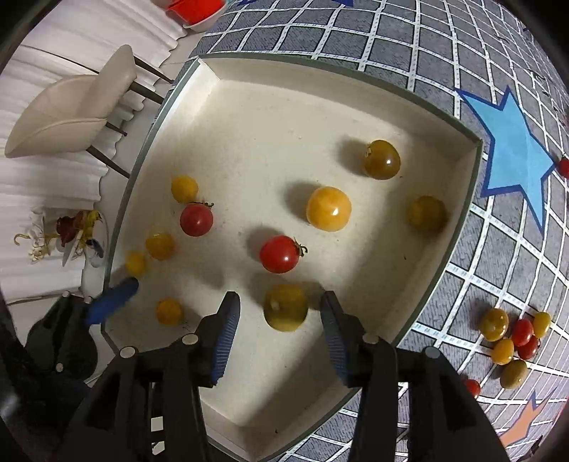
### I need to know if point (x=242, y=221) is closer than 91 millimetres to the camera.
no

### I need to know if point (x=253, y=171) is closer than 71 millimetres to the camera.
no

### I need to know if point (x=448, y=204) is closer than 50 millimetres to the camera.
no

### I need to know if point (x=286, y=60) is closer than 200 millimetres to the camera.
yes

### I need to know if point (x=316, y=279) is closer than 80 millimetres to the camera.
no

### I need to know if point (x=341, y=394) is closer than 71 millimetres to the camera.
no

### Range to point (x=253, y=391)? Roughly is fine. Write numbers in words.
one hundred forty-six millimetres

